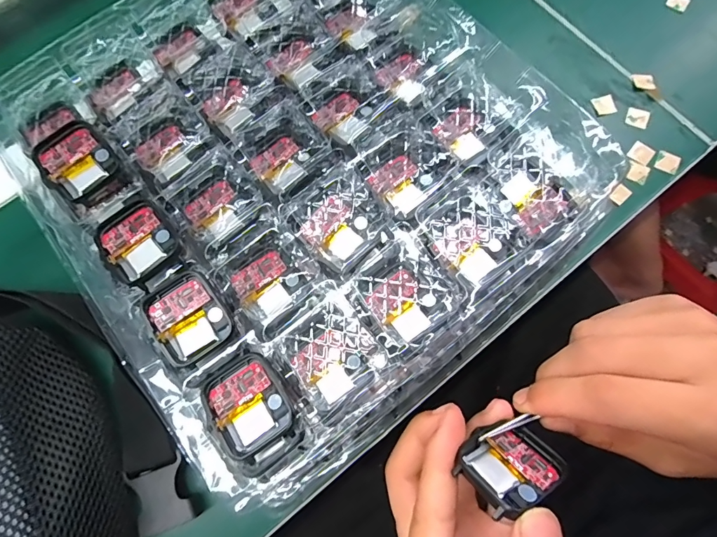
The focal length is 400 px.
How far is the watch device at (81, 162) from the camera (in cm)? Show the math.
Endpoints: (50, 138), (94, 193)
Actual size: about 4.1 cm
Size in the image = sqrt((94 - 50)^2 + (193 - 138)^2) = 70 px
Depth = focal length * actual size / size in the image = 400 * 4.1 / 70 = 23.4 cm
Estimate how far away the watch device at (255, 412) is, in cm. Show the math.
Endpoints: (228, 371), (272, 441)
Actual size: about 4.1 cm
Size in the image = sqrt((272 - 228)^2 + (441 - 371)^2) = 83 px
Depth = focal length * actual size / size in the image = 400 * 4.1 / 83 = 19.8 cm
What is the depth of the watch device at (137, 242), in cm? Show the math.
Endpoints: (105, 267), (164, 216)
Actual size: about 4.3 cm
Size in the image = sqrt((164 - 105)^2 + (267 - 216)^2) = 78 px
Depth = focal length * actual size / size in the image = 400 * 4.3 / 78 = 22.1 cm
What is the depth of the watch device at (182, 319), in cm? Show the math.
Endpoints: (163, 287), (207, 353)
Actual size: about 4.1 cm
Size in the image = sqrt((207 - 163)^2 + (353 - 287)^2) = 79 px
Depth = focal length * actual size / size in the image = 400 * 4.1 / 79 = 20.8 cm
